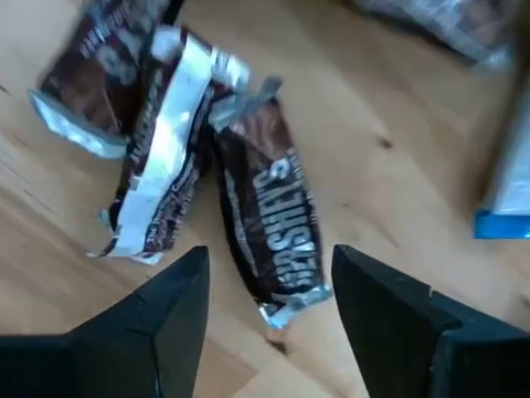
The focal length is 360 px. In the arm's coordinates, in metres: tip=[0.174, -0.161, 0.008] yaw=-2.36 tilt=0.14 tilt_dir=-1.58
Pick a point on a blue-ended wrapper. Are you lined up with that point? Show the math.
Blue-ended wrapper: at (522, 181)
Spot straight below the gripper: (272, 248)
Offset right in the image ≈ 0.090 m
Offset up in the image ≈ 0.019 m
Image right, in the arm's axes = (cos(yaw), sin(yaw)) = (cos(-2.36), sin(-2.36)) = (-0.710, -0.704)
Image up, in the arm's axes = (-sin(yaw), cos(yaw)) = (0.704, -0.710)
Move = offset right × image right + offset up × image up = 0.090 × (-0.710, -0.704) + 0.019 × (0.704, -0.710) = (-0.051, -0.077) m
New position = tip + move = (0.174, -0.161) + (-0.051, -0.077) = (0.123, -0.238) m
Distance to move = √((-0.051)² + (-0.077)²) = 0.092 m
Lined up (within 0.02 m)? 0.092 ≥ 0.02, so no
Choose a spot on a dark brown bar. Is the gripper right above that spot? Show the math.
Dark brown bar: at (274, 226)
Spot straight below the gripper: (272, 248)
Offset right in the image ≈ -0.001 m
Offset up in the image ≈ 0.008 m
Image right, in the arm's axes = (cos(yaw), sin(yaw)) = (cos(-2.36), sin(-2.36)) = (-0.710, -0.704)
Image up, in the arm's axes = (-sin(yaw), cos(yaw)) = (0.704, -0.710)
Move = offset right × image right + offset up × image up = -0.001 × (-0.710, -0.704) + 0.008 × (0.704, -0.710) = (0.006, -0.005) m
New position = tip + move = (0.174, -0.161) + (0.006, -0.005) = (0.180, -0.166) m
Distance to move = √(0.006² + (-0.005)²) = 0.008 m
Lined up (within 0.02 m)? 0.008 < 0.02, so yes
